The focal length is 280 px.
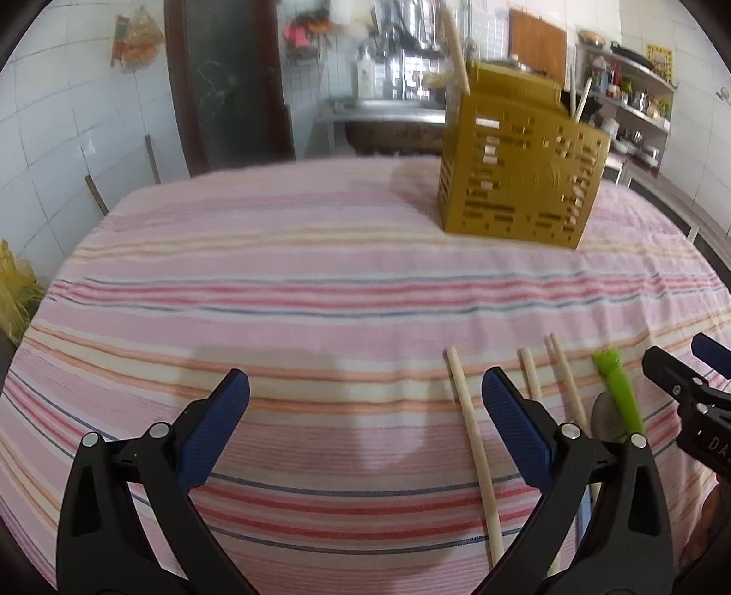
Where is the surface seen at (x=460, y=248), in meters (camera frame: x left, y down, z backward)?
(-0.079, -0.040, -0.226)

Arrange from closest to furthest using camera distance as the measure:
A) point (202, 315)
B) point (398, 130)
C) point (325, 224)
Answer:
1. point (202, 315)
2. point (325, 224)
3. point (398, 130)

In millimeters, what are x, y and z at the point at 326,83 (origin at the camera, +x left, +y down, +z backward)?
(191, -1052, -1112)

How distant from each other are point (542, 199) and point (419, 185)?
0.148 metres

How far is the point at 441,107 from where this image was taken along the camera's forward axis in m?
0.966

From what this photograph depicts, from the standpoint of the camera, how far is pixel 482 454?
0.114m

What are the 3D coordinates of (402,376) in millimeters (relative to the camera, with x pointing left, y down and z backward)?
(-20, 42, -148)

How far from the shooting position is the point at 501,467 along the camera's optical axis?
10.8cm

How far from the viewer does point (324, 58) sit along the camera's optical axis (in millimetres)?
1010

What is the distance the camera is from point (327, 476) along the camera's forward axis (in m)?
0.110

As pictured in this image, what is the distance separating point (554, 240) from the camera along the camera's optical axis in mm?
236

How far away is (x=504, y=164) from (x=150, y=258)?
13.28 inches

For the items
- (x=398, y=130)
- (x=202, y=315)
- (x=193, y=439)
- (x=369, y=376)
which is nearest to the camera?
(x=193, y=439)

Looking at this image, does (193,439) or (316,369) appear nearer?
(193,439)

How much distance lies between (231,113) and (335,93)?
56.8 centimetres

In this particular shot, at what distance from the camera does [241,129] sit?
1.240m

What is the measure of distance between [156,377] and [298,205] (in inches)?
8.37

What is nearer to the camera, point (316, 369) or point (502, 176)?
point (316, 369)

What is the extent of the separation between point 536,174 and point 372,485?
25.2 centimetres

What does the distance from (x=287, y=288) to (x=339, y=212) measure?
10.9 centimetres

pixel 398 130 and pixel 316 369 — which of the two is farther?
pixel 398 130

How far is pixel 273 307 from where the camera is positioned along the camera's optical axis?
0.597 ft

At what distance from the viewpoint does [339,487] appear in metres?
0.107
